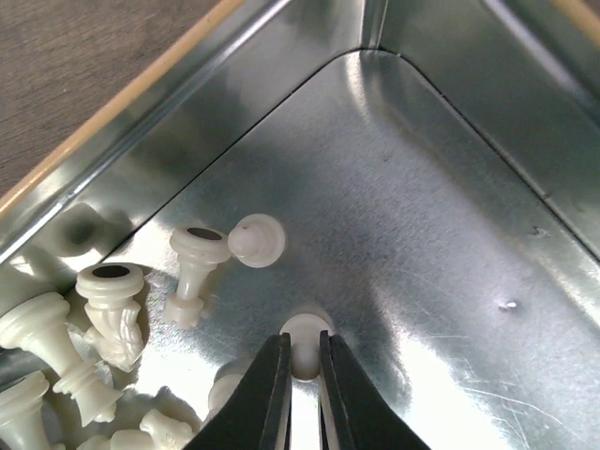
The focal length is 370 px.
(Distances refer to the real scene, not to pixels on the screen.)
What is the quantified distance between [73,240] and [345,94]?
8.6 cm

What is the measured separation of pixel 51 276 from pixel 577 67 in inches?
5.08

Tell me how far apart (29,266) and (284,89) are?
0.081 m

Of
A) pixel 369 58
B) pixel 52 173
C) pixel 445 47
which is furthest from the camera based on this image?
pixel 369 58

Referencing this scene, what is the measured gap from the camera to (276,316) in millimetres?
111

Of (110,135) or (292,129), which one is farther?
(292,129)

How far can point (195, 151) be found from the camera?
0.329ft

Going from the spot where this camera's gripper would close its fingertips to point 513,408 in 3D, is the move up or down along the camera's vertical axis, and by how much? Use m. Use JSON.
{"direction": "down", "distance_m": 0.018}

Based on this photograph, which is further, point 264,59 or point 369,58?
point 369,58

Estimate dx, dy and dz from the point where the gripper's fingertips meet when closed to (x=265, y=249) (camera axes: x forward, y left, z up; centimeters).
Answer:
(0.9, 1.1, 2.7)

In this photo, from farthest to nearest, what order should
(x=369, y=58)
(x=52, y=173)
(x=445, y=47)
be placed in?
(x=369, y=58), (x=445, y=47), (x=52, y=173)

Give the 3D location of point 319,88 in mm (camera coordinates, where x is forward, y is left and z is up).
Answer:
(112, -6, 42)

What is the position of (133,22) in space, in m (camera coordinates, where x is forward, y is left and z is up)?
(0.126, 0.057, 0.070)

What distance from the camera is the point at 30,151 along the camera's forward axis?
0.128 metres

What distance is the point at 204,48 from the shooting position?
6.6 cm

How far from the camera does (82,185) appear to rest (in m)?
0.075

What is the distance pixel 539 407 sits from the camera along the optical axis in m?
0.103

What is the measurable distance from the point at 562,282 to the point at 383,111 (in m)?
0.071

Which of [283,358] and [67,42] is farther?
[67,42]

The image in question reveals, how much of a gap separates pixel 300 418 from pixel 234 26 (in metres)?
0.105

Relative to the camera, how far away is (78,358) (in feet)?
0.348

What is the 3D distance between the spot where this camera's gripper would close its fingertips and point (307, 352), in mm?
2

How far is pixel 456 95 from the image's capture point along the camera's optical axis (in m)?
0.102

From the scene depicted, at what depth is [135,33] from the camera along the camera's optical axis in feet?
0.413

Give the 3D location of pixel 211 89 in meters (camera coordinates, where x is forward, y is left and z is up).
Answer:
(0.079, 0.019, 0.029)

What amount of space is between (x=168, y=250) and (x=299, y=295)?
4.4 centimetres

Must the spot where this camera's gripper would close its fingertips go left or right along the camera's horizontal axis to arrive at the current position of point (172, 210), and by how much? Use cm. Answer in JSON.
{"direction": "left", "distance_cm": 4.1}
